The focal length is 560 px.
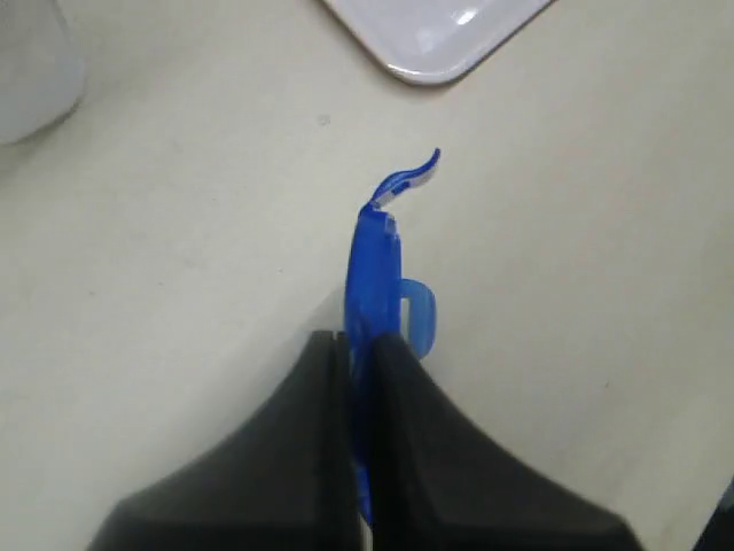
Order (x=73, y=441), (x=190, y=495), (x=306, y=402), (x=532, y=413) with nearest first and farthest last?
(x=190, y=495), (x=306, y=402), (x=73, y=441), (x=532, y=413)

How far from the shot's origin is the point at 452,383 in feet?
0.852

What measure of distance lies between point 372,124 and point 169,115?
0.095m

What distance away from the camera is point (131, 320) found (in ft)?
0.790

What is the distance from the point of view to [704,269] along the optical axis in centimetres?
29.5

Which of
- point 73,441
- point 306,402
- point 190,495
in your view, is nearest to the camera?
point 190,495

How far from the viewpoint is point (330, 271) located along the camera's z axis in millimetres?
260

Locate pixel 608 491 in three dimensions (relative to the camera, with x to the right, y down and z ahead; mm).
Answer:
(112, 111, 263)

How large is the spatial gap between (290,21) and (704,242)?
0.793ft

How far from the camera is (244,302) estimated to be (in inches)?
9.86

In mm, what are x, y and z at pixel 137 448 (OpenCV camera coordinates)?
(-93, 81, 232)

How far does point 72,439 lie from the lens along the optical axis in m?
0.229

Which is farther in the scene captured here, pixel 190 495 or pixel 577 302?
pixel 577 302

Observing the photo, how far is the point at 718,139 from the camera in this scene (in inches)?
12.33

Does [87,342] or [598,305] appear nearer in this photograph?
[87,342]

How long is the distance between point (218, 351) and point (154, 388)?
0.096 feet

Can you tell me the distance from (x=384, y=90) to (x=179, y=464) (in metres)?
0.195

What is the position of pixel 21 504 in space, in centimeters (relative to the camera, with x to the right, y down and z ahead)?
(-13.4, 9.9, 22.1)

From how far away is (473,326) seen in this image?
26.7 cm

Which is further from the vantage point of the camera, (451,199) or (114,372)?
(451,199)

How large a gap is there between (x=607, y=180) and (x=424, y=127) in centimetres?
10.0

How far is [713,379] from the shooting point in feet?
0.932

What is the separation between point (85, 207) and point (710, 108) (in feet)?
1.069
